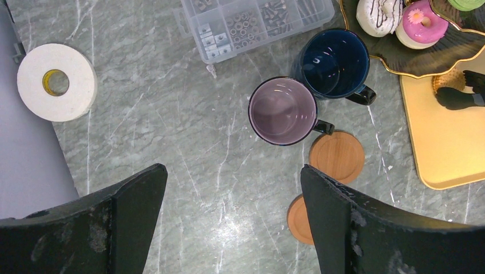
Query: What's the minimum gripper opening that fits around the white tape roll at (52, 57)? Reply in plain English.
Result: The white tape roll at (52, 57) is roughly 0.123 metres across.
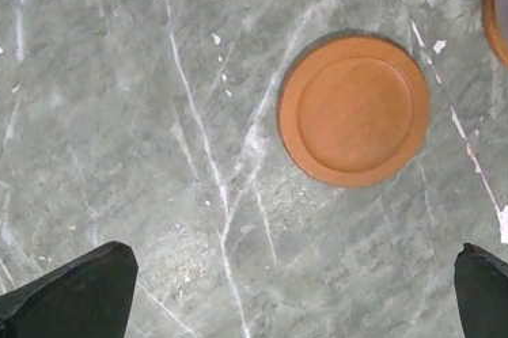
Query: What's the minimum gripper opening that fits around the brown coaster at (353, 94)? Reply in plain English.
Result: The brown coaster at (353, 94) is roughly 0.090 metres across.
